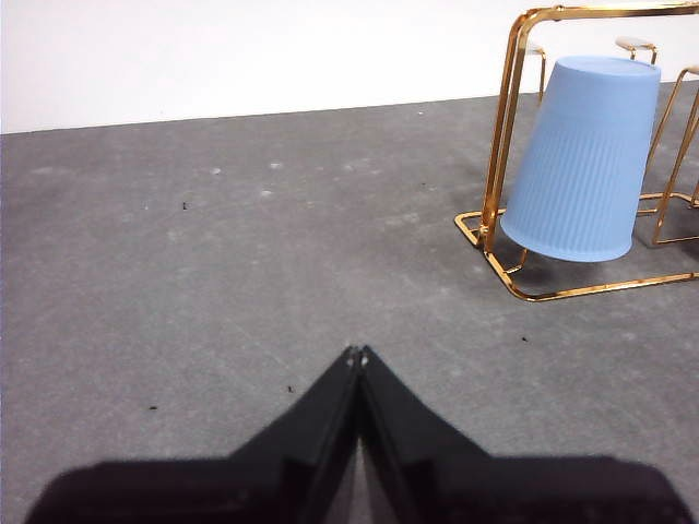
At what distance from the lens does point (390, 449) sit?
0.267ft

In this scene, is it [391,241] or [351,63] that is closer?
[391,241]

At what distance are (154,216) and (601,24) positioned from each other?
2.338 feet

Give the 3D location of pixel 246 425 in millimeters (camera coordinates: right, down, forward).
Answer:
(-59, 86, 262)

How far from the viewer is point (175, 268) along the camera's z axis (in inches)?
15.15

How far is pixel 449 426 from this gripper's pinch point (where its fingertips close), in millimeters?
47

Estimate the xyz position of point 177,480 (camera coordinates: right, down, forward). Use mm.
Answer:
(-20, 24, 54)

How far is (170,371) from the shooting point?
0.967 ft

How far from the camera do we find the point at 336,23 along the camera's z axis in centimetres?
67.7

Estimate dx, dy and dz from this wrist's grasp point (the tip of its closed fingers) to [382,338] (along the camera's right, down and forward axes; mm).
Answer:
(16, 22, 183)

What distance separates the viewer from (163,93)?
2.217ft

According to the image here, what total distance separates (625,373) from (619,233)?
8.5 cm

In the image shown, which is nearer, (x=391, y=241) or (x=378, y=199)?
(x=391, y=241)

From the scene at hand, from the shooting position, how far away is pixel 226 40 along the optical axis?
0.66 meters

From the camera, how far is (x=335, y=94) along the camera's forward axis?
0.73m

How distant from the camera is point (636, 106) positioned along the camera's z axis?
0.880 feet

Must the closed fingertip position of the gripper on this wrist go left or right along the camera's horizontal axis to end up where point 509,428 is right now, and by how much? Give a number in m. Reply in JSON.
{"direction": "right", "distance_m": 0.079}

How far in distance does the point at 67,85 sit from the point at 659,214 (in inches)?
27.30

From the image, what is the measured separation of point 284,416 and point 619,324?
296mm

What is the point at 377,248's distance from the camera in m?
0.41

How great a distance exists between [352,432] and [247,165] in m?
0.48

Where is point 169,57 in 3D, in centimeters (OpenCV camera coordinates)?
(-24.7, -27.0, 65.5)

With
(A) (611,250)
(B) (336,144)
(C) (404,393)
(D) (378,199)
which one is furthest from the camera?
(B) (336,144)

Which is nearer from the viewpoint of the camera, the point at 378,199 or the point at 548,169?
the point at 548,169

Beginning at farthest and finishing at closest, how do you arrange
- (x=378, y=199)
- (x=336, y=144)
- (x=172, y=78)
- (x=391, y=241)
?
1. (x=172, y=78)
2. (x=336, y=144)
3. (x=378, y=199)
4. (x=391, y=241)

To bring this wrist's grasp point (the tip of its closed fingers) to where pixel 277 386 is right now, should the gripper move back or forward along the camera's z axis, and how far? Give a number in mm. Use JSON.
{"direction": "forward", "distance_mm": 151}

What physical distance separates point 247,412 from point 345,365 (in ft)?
0.57
